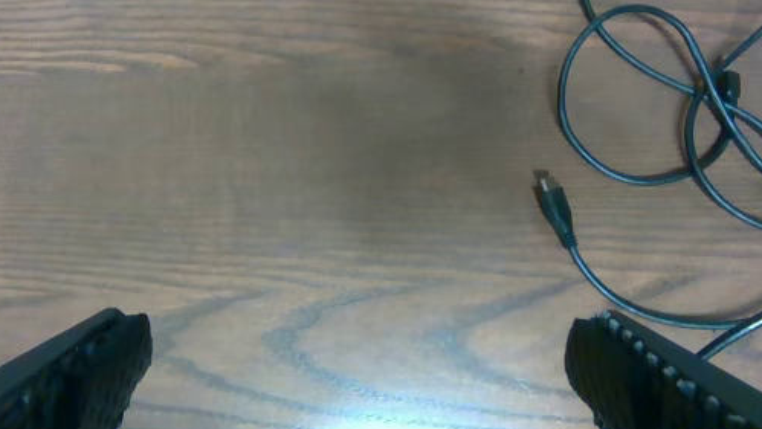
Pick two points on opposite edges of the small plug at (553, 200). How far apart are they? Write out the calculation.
Real size ≈ 5.8 cm
Edges: (543, 171), (569, 247)
Size in pixels = √((569 - 543)² + (247 - 171)²) = 80 px
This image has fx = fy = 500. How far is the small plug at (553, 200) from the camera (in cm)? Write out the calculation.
Depth = focal length · real size / size in pixels = 500 · 5.8 / 80 = 36.2 cm
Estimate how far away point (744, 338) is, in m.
0.323
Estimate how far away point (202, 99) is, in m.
0.399
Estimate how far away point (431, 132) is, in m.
0.379
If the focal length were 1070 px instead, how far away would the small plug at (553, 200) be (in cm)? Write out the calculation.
Depth = focal length · real size / size in pixels = 1070 · 5.8 / 80 = 77.6 cm
